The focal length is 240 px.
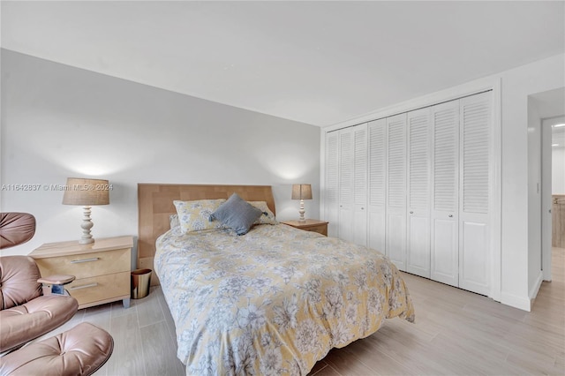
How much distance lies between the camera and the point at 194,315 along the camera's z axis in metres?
1.24

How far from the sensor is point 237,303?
1232 mm

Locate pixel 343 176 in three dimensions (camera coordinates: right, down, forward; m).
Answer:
(1.14, -0.22, 4.38)

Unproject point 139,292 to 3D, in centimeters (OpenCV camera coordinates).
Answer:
(-159, 116, 263)

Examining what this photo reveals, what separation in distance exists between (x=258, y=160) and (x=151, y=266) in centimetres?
214

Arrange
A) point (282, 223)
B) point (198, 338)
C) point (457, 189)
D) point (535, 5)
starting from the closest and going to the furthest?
point (198, 338) → point (535, 5) → point (457, 189) → point (282, 223)

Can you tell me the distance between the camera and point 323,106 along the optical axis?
3645mm

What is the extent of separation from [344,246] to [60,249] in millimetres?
2639

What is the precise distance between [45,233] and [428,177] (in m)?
4.53

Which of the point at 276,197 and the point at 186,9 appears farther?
the point at 276,197

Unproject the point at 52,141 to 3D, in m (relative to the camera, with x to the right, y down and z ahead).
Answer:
(-2.43, -0.49, 2.49)

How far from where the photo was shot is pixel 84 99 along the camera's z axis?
2645mm

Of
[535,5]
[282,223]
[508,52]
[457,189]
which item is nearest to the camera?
[535,5]

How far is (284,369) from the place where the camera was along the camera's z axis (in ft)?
4.05

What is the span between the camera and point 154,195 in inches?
119

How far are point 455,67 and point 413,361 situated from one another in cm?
279

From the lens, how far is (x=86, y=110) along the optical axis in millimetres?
2660

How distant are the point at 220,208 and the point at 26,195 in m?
1.89

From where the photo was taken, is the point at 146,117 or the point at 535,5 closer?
the point at 535,5

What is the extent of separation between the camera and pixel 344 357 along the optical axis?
1.74 meters

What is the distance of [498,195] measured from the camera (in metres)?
2.59

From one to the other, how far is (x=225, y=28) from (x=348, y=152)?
9.74ft
